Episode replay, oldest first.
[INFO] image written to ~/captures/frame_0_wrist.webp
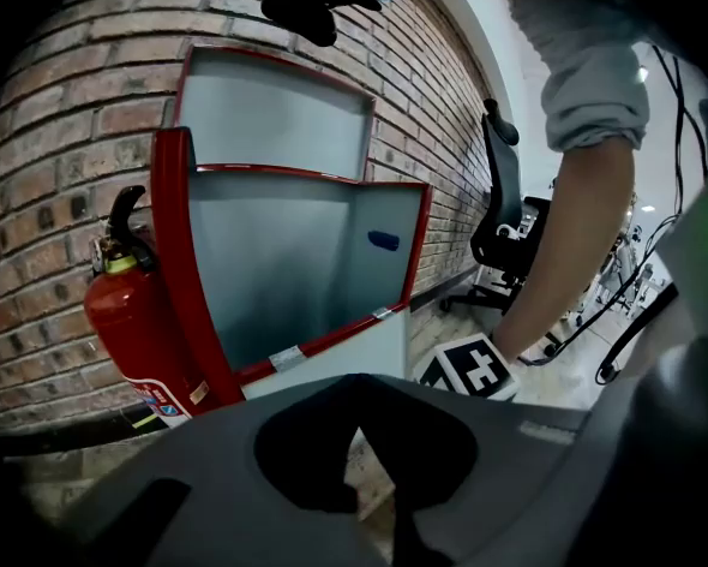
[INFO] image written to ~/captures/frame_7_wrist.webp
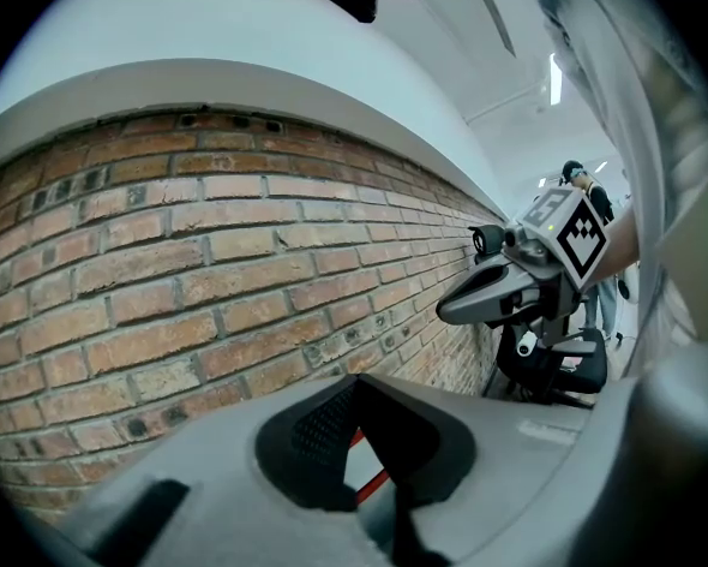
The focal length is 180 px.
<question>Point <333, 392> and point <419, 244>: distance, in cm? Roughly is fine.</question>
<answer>roughly 62 cm</answer>
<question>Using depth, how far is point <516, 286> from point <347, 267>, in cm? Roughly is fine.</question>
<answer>roughly 32 cm</answer>
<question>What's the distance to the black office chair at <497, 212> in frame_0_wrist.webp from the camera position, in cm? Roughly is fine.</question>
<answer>roughly 64 cm</answer>
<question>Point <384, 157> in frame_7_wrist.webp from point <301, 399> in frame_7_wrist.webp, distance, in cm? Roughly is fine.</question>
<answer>roughly 72 cm</answer>
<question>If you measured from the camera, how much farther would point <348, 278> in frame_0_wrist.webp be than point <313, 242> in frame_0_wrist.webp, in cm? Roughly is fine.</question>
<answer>roughly 11 cm</answer>
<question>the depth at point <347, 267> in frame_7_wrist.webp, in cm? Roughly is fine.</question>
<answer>roughly 41 cm</answer>
